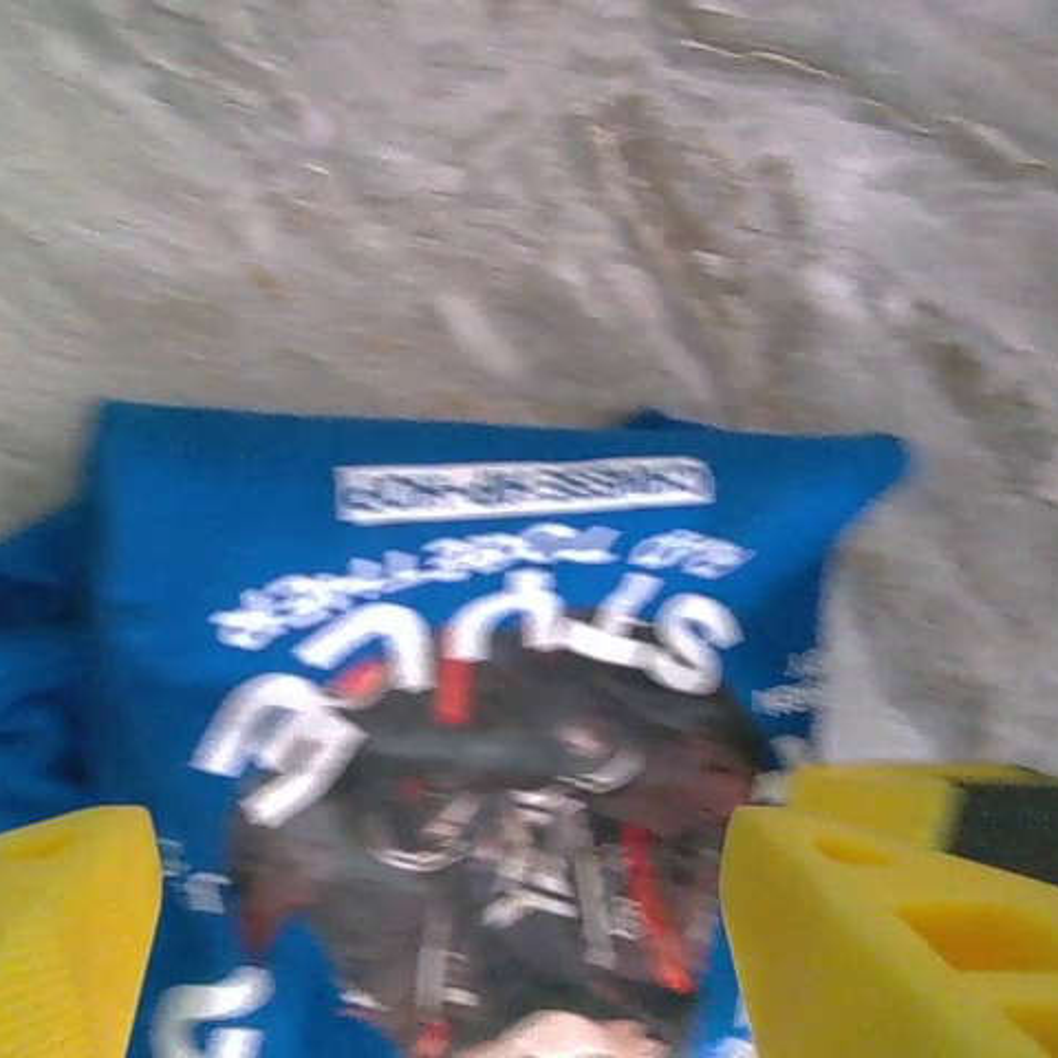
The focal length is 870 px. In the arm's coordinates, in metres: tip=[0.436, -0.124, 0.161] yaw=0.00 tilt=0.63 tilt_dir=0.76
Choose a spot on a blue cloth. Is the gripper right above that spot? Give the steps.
Blue cloth: pixel (76, 655)
Spot straight below the gripper: (208, 677)
Gap right in the image ≈ -0.026 m
Gap up in the image ≈ 0.005 m
Image right, in the arm's axes = (cos(yaw), sin(yaw)) = (cos(0.00), sin(0.00)) = (1.000, 0.000)
Image up, in the arm's axes = (-sin(yaw), cos(yaw)) = (0.000, 1.000)
Move = gap right × image right + gap up × image up = -0.026 × (1.000, 0.000) + 0.005 × (0.000, 1.000) = (-0.026, 0.005) m
New position = tip + move = (0.436, -0.124) + (-0.026, 0.005) = (0.410, -0.119) m
Length of the move = √((-0.026)² + 0.005²) = 0.026 m
Lined up (within 0.02 m)? 0.026 ≥ 0.02, so no
